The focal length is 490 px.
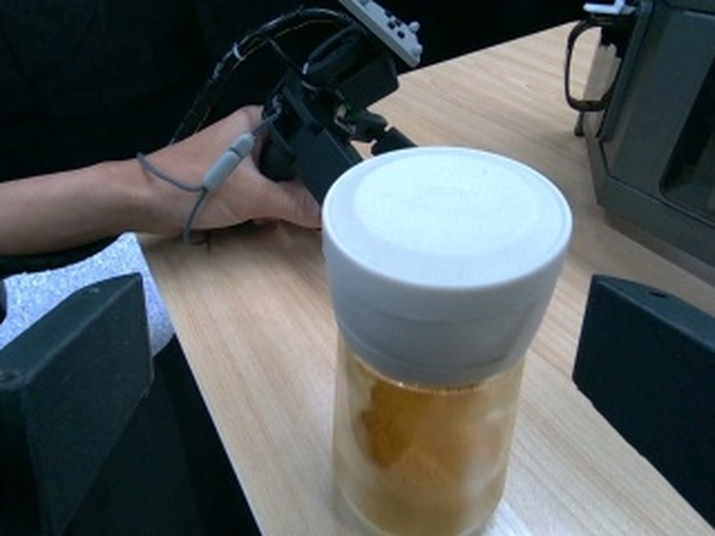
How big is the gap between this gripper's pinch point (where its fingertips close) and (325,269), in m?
0.167

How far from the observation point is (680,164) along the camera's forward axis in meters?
0.238

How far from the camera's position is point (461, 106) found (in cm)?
42.7

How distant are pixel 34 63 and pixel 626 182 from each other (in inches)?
36.82

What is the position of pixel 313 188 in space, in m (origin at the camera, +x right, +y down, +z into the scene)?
(-0.022, -0.039, 0.235)

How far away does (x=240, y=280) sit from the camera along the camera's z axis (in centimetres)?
27.3

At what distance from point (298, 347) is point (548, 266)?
0.162m

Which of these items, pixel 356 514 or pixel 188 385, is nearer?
pixel 356 514

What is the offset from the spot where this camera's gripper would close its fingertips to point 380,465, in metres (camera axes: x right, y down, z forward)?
(0.007, 0.050, 0.028)

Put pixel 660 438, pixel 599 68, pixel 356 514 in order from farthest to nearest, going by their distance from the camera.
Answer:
pixel 599 68 > pixel 356 514 > pixel 660 438

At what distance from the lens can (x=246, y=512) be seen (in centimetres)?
18.0

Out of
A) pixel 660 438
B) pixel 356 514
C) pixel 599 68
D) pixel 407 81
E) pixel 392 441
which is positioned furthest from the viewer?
pixel 407 81

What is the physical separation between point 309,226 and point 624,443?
179mm

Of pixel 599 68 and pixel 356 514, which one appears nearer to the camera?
pixel 356 514

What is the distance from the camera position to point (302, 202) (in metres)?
0.264

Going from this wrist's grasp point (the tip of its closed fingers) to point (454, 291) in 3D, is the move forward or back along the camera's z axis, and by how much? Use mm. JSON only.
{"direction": "back", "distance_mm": 21}

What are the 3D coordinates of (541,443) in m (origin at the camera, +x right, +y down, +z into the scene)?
(0.072, 0.069, 0.197)

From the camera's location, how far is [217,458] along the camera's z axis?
0.643 feet

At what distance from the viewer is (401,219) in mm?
104

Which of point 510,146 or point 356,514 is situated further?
point 510,146

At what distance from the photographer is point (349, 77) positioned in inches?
9.20

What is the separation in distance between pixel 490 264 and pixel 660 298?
0.093ft

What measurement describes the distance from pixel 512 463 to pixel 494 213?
0.416 feet

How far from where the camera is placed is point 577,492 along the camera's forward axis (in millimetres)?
181

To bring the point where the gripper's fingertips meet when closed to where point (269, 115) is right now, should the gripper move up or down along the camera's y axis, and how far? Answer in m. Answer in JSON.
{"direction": "up", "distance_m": 0.083}

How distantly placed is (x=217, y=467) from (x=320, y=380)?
5.8 centimetres

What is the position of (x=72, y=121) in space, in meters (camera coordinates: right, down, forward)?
(-0.542, -0.279, 0.880)
